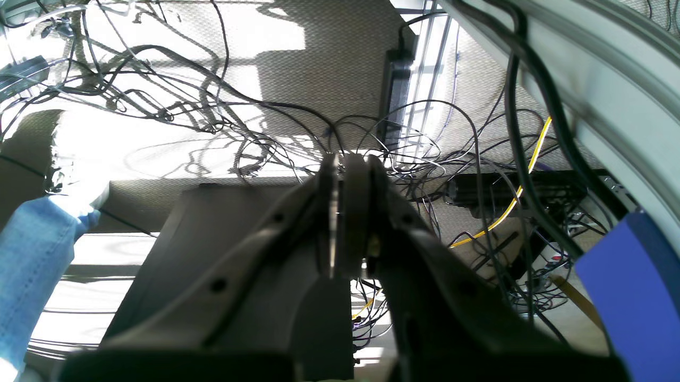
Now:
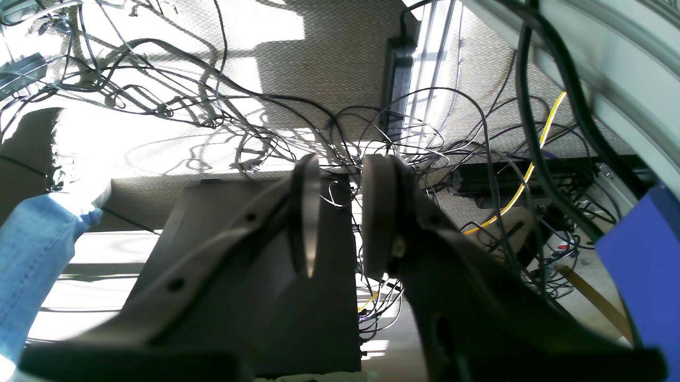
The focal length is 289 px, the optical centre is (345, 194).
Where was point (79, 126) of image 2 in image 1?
[81, 128]
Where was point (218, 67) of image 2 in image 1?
[219, 74]
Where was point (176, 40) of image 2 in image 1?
[178, 47]
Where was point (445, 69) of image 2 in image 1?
[442, 81]
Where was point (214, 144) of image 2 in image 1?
[213, 149]
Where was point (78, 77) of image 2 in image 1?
[80, 81]
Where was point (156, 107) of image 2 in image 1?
[157, 111]
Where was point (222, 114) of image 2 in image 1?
[222, 120]
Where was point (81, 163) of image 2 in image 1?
[80, 164]
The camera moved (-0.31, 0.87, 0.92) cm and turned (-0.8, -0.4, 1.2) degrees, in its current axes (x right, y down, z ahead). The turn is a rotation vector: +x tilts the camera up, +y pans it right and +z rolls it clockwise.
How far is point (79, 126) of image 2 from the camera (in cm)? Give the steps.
Same point in image 1: (81, 128)
Lens distortion: small
Without the rotation = (81, 128) rotated by (0.8, 0.4, -1.2) degrees = (82, 130)
Disparity in y = 130 - 126 = 4 px, too small to triangulate
Depth ≈ 79.1 cm
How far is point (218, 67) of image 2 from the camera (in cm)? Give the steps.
Same point in image 1: (219, 74)
Lens distortion: small
Without the rotation = (219, 74) rotated by (0.8, 0.4, -1.2) degrees = (218, 72)
Disparity in y = 72 - 67 = 5 px, too small to triangulate
Depth ≈ 67.4 cm
